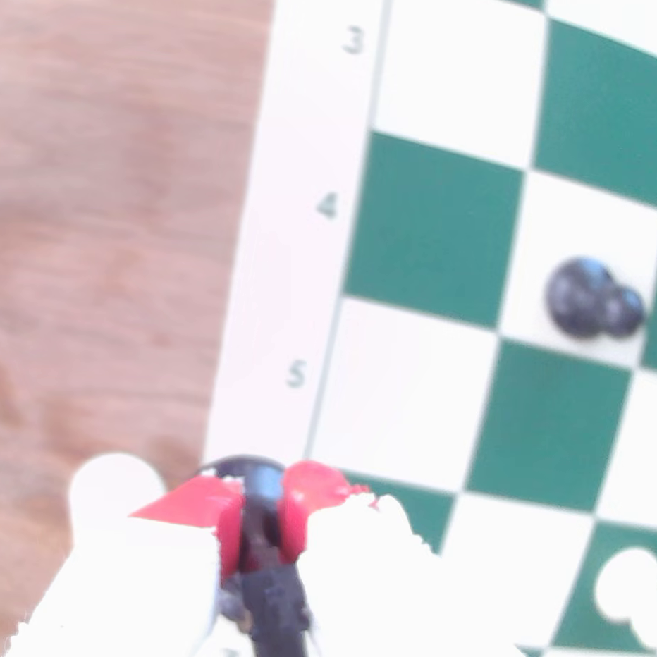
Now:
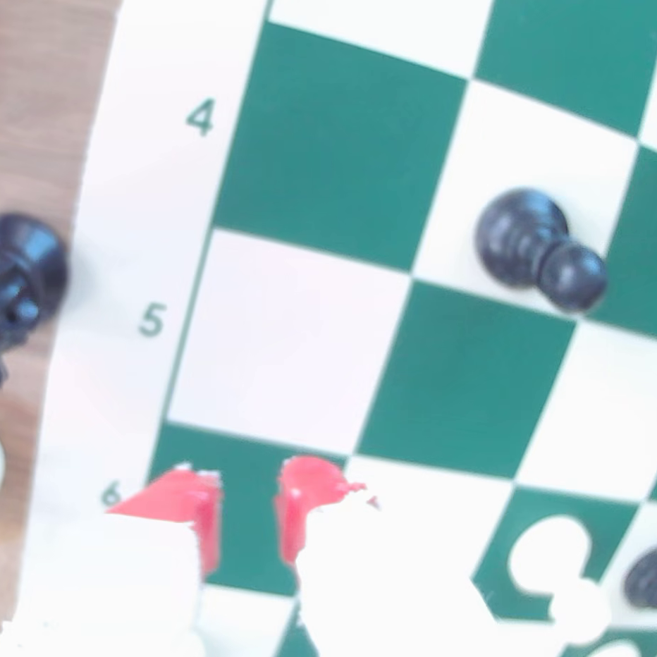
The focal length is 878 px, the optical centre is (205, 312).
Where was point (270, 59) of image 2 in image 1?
[376, 160]
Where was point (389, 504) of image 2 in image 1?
[485, 535]
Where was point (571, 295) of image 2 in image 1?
[619, 324]
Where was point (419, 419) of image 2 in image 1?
[514, 460]
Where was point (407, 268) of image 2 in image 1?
[494, 327]
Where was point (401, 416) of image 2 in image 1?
[499, 457]
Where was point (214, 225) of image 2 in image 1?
[343, 294]
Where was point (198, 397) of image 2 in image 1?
[336, 441]
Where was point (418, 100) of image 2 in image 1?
[489, 188]
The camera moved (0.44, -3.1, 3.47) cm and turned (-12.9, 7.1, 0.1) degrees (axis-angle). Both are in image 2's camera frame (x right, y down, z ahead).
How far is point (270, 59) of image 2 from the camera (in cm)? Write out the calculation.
Match in image 1: (376, 160)
Lens distortion: too large to triangulate
Depth by eye ≈ 13.9 cm
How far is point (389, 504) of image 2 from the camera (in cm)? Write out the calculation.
Match in image 1: (485, 535)
Lens distortion: too large to triangulate
Depth by eye ≈ 17.0 cm
